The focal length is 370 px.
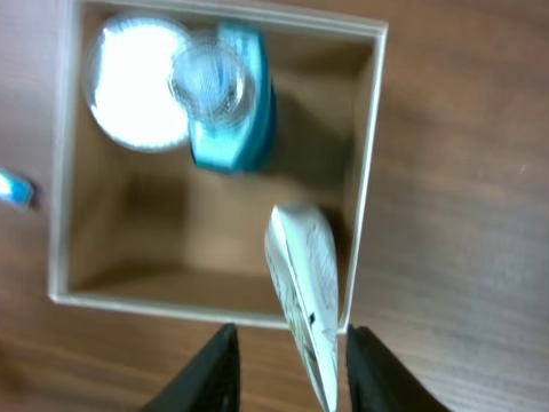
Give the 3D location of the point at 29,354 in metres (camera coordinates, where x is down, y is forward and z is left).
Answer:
(0.135, 0.352, 0.221)

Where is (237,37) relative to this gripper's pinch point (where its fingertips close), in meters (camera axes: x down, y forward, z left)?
(-0.118, 0.090, 0.025)

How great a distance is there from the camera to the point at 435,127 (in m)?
0.311

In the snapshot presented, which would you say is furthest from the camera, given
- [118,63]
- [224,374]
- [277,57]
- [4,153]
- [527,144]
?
[4,153]

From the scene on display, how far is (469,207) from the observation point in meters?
0.316

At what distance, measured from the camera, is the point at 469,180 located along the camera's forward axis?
0.314 meters

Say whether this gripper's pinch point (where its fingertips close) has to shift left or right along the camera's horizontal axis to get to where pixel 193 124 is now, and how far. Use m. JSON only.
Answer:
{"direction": "left", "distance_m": 0.045}

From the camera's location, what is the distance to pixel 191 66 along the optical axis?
145 mm

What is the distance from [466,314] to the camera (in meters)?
0.325

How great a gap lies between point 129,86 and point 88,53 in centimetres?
3.0

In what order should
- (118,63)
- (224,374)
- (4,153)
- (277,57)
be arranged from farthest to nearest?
(4,153) → (277,57) → (118,63) → (224,374)

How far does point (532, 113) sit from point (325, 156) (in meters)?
0.185

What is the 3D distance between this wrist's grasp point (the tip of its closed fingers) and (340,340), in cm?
25.9

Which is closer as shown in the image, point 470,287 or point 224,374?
point 224,374

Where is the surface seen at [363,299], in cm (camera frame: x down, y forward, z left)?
(8.4, 32.9, -8.0)

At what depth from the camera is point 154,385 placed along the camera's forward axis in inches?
13.73

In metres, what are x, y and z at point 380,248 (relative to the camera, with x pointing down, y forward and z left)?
(0.038, 0.324, -0.095)

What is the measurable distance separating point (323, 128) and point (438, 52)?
118 millimetres

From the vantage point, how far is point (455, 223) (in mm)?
318

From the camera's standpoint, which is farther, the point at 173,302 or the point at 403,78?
the point at 403,78

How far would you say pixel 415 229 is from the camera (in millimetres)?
321

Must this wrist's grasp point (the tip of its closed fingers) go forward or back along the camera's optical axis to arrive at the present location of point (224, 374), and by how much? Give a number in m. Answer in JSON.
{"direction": "back", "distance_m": 0.021}

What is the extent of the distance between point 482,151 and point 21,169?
401mm

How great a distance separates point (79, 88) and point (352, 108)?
20.2 centimetres

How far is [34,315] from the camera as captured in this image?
1.142ft

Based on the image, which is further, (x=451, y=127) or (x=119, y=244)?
(x=119, y=244)

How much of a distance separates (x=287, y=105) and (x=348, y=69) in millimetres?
61
